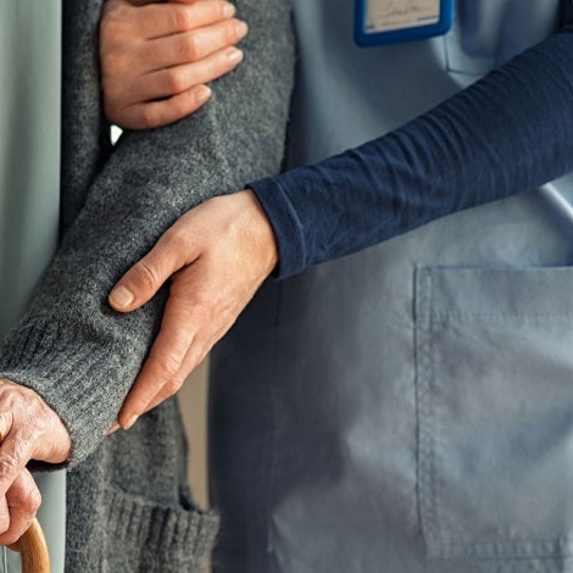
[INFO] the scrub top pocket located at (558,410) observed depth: 1.45 m
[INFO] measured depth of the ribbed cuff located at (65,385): 1.33 m
